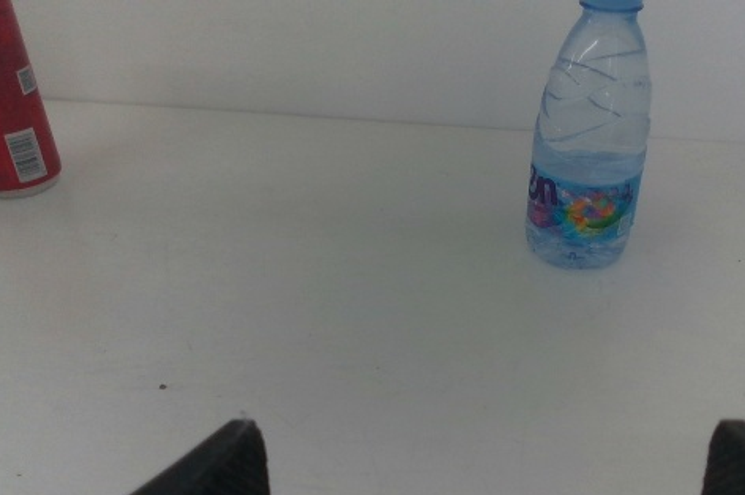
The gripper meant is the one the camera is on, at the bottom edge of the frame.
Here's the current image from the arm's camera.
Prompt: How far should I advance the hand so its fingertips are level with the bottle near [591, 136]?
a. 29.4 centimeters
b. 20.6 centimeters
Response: a. 29.4 centimeters

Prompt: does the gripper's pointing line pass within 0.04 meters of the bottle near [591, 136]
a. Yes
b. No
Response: b. No

